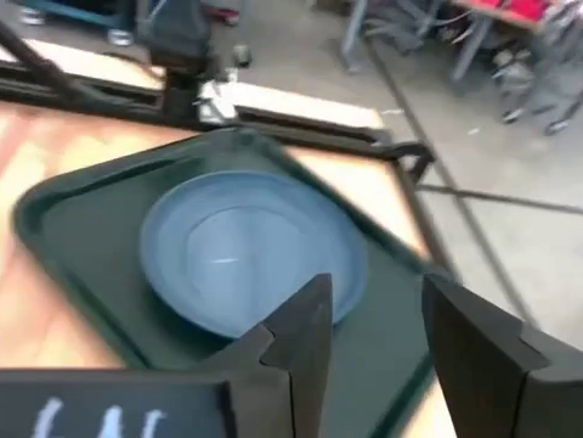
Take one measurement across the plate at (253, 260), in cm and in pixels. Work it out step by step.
Actual size ≈ 25.4 cm
Edges: (143, 268), (360, 234)
Apparent size = √((360 − 143)² + (268 − 234)²) = 220 px
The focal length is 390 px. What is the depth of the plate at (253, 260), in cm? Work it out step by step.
Depth = focal length × actual size ÷ apparent size = 390 × 25.4 ÷ 220 = 45.0 cm
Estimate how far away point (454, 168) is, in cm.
252.9
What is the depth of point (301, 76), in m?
2.81
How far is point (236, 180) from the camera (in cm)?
49.7
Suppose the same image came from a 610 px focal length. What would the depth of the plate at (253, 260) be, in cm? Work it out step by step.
Depth = focal length × actual size ÷ apparent size = 610 × 25.4 ÷ 220 = 70.4 cm
